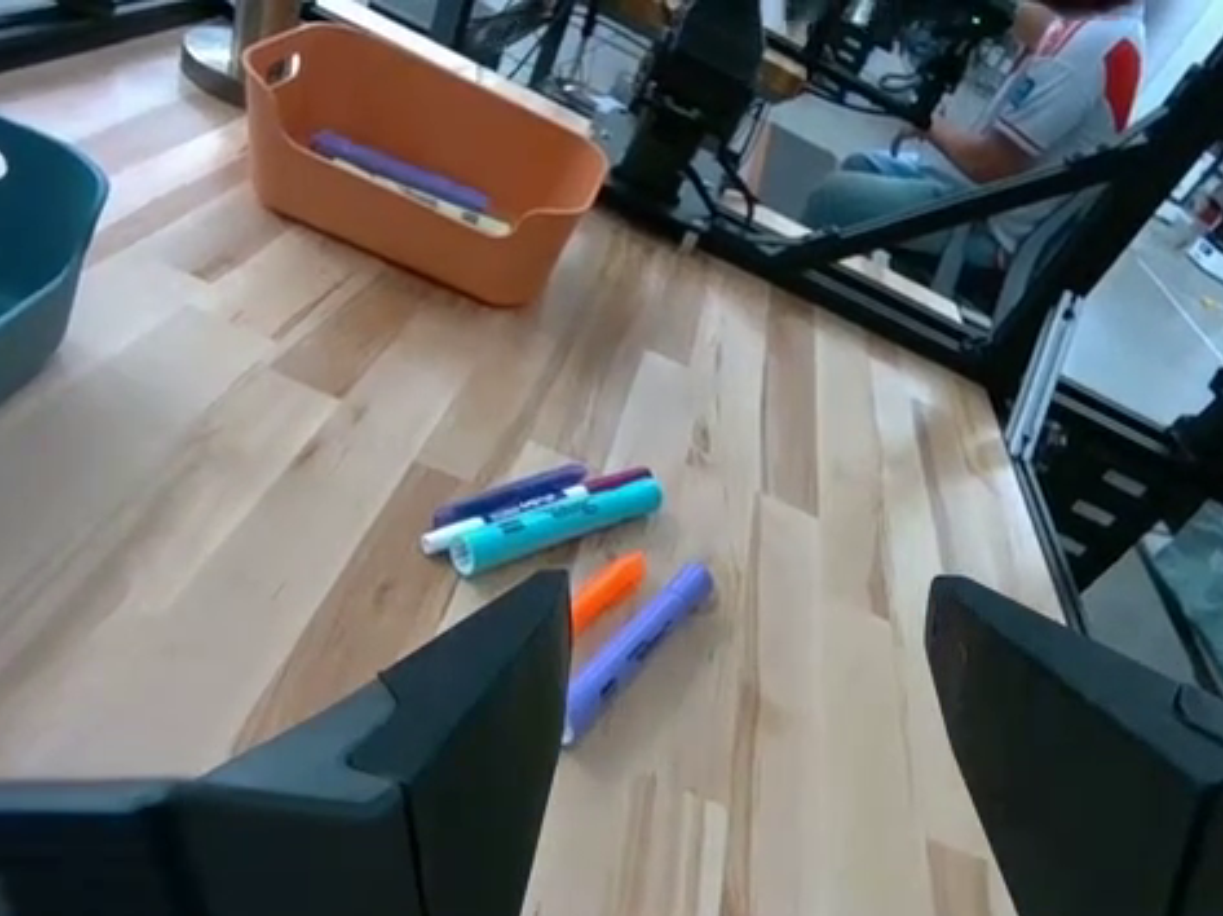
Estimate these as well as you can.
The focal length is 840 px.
Q1. Which one is more in the foreground, the smooth orange bin @ (358, 89) or the purple marker @ (606, 676)?
A1. purple marker

Q2. What's the actual width across the smooth orange bin @ (358, 89)? [inches] Number only.
A2. 7.4

